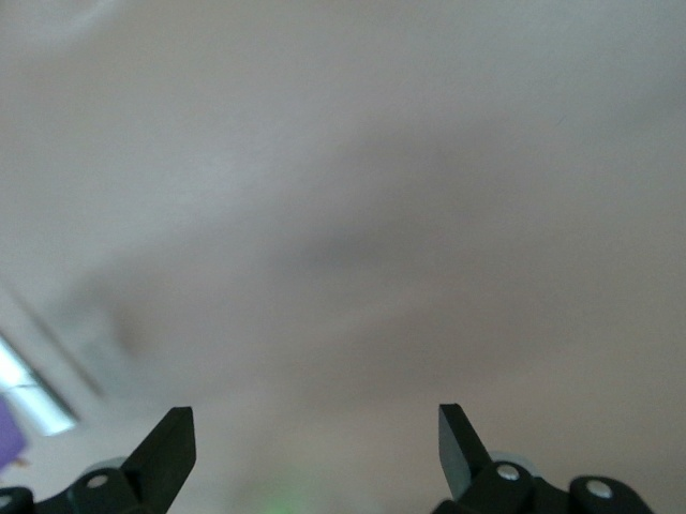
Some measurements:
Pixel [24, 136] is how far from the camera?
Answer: Estimated at 552 millimetres.
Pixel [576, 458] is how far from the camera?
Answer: Estimated at 492 millimetres.
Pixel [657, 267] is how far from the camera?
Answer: Estimated at 378 millimetres.
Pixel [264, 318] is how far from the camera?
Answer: Estimated at 554 millimetres.
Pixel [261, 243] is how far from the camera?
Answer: Estimated at 504 millimetres.
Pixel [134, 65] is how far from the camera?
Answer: Estimated at 459 millimetres.
